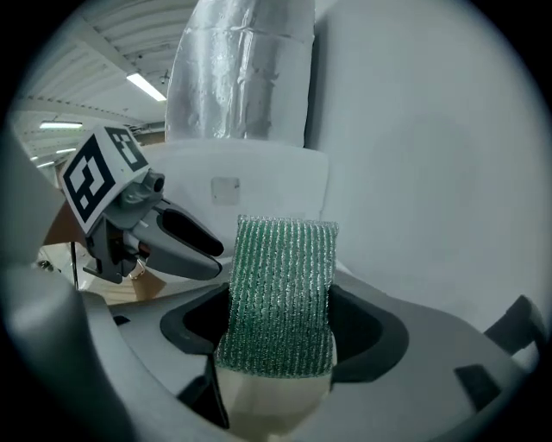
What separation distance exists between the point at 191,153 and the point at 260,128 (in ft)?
0.591

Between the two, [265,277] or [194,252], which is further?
[194,252]

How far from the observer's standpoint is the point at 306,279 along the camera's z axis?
0.078m

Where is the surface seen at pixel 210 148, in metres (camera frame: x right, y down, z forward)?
(-0.128, -0.138, 0.214)

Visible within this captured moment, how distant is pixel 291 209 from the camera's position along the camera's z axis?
1.087 feet

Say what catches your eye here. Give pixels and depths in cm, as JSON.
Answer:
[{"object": "scrubber", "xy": [280, 290], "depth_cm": 7.4}]

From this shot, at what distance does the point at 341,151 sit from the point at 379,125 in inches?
4.12

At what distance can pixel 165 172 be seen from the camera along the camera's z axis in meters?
0.198

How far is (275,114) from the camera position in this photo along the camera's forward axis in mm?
275

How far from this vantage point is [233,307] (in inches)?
2.77

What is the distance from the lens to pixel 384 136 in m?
0.173

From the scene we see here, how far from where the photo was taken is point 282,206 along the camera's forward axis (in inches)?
12.62

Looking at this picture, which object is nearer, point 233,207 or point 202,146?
point 202,146

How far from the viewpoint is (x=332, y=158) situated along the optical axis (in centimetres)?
29.9

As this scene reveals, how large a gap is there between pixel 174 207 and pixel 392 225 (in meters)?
0.345

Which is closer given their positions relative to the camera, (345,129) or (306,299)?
(306,299)

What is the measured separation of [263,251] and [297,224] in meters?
0.032

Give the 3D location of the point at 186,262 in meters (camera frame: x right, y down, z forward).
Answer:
(-0.090, 0.041, 0.111)
